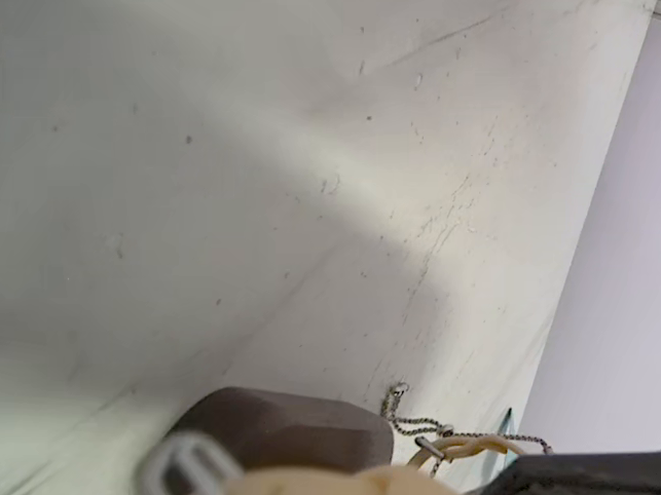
### Camera-to-point (427, 409) range? I need it in mm. Tell me briefly.
Close to 384 millimetres.

### How far would I have to move to get from point (427, 409) to point (273, 298) in a straight line? I need it in mm. Tell me briefly.
199 millimetres

### Point (146, 88) and point (319, 221): which one is nearer to the camera? Tell me briefly.
Should be point (146, 88).

### What's the range from the camera to point (273, 298)? I need it in mm. Answer in a sentence.
It's 210 millimetres away.

### Let me know the depth of point (7, 248). I need it in mm. Answer in a sentence.
The depth is 136 millimetres.

